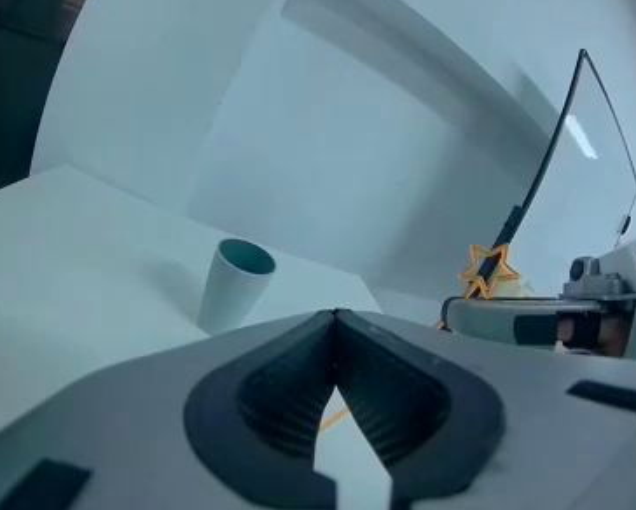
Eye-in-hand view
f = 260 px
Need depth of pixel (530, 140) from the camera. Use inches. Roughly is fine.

About 34 inches.

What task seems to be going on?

Tabletop object manipulation with a gripper

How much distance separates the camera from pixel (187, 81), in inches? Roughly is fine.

About 17 inches.

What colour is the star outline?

The star outline is orange.

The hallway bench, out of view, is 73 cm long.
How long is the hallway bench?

The hallway bench is 73 cm long.

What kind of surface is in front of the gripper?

It is a plain, pale tabletop next to a light wall.

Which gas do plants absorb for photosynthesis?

Carbon dioxide

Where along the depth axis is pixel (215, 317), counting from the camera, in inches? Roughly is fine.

About 13 inches.

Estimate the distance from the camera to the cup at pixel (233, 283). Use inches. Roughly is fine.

About 12 inches.

